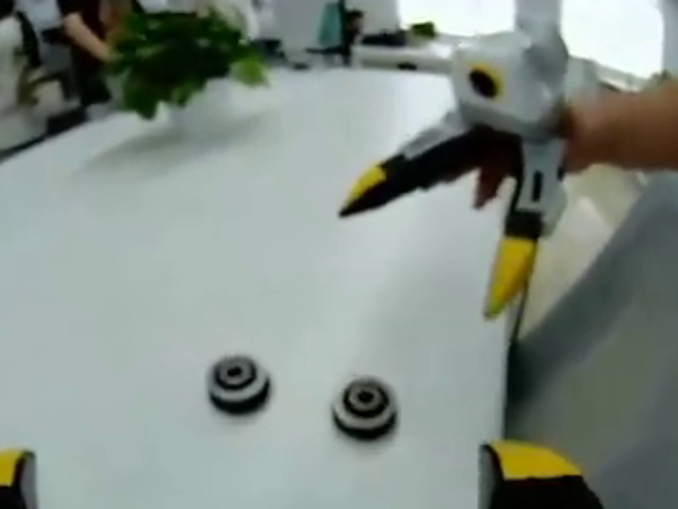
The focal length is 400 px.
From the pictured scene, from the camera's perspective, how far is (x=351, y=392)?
9.88 inches

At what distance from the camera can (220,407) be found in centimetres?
24.9

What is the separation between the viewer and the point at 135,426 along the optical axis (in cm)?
23.2

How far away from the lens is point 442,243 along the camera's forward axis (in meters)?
0.444

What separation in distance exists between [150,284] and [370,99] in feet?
3.084

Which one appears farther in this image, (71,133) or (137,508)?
(71,133)

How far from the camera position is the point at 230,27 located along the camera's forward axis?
0.685 metres

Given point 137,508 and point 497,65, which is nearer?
point 137,508

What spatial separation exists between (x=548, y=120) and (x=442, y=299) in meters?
0.188

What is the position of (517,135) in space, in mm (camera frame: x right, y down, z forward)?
(130, -82, 257)

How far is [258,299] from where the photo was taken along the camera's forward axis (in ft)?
1.160

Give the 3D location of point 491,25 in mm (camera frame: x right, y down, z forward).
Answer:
(1983, -2693, 4043)

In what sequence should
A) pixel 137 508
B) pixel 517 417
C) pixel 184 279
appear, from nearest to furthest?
pixel 137 508
pixel 517 417
pixel 184 279

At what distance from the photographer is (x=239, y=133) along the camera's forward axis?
2.684 ft

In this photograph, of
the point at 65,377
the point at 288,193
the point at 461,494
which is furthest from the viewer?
the point at 288,193

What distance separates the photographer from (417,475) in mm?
218

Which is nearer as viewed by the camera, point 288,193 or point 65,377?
point 65,377

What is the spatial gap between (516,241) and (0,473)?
0.273 metres

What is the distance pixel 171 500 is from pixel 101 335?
17.6 cm

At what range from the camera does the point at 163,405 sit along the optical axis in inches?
9.80

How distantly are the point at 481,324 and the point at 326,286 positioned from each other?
14.7 cm

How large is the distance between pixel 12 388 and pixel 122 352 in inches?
4.20

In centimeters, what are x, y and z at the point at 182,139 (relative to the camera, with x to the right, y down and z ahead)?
(-33.0, -25.5, 79.9)
